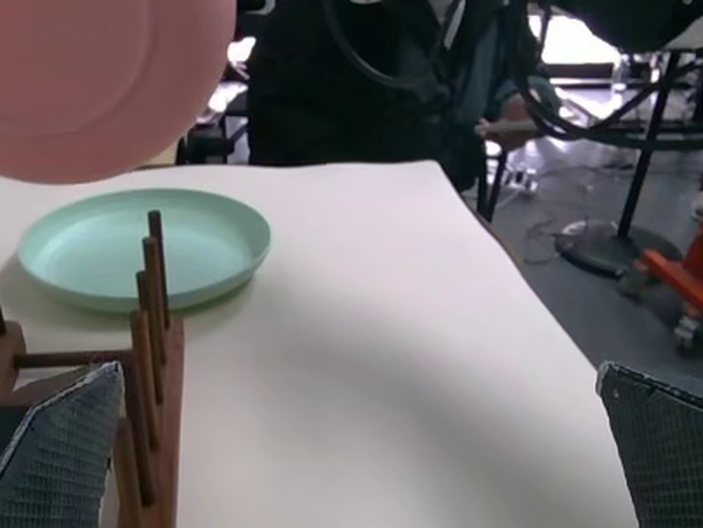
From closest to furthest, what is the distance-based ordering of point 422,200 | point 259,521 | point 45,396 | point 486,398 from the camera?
point 45,396
point 259,521
point 486,398
point 422,200

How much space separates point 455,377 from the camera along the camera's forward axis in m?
0.428

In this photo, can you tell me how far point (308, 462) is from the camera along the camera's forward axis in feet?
1.143

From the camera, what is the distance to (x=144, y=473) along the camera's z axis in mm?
288

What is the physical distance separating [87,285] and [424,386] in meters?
0.251

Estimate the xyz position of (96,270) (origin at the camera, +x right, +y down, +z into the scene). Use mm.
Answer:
(-194, 5, 510)

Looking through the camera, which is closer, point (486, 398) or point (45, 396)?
point (45, 396)

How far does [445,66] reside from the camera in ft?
3.752

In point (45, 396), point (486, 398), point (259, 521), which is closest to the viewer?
point (45, 396)

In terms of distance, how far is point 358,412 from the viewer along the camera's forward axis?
0.389 m

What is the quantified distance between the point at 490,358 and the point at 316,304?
0.129m

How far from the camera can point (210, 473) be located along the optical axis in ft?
1.102

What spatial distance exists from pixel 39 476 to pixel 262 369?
0.354 meters

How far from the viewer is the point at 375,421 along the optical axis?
1.258ft

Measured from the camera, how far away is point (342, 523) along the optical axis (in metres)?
0.314

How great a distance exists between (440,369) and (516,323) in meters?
0.086

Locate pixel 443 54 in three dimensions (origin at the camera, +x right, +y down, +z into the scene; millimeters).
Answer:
(144, -331, 1136)

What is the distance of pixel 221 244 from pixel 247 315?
4.44 inches

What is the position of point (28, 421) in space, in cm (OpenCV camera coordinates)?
(-3.5, 1.7, 7.0)

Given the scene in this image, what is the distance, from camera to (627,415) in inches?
3.83

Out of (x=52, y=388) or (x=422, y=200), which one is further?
(x=422, y=200)

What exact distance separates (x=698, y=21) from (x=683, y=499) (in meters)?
0.327
